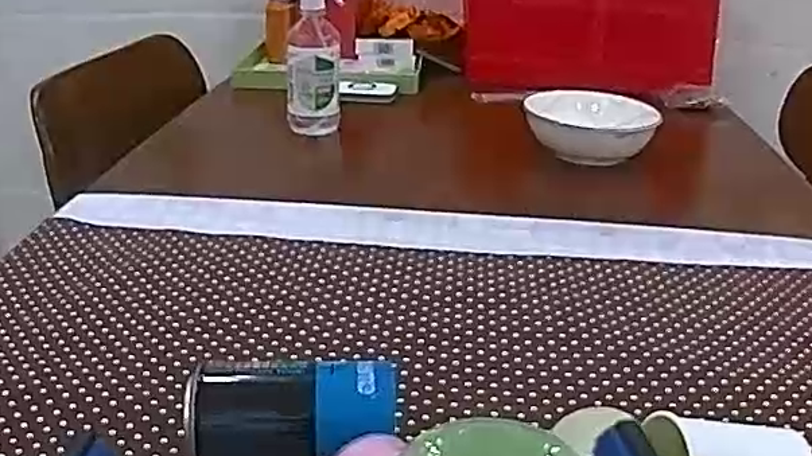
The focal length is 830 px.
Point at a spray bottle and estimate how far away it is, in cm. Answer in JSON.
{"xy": [311, 46], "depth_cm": 102.0}
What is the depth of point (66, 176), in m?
1.003
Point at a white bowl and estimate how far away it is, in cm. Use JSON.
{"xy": [595, 137], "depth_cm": 91.7}
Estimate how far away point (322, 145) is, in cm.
100.5
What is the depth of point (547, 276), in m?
0.687
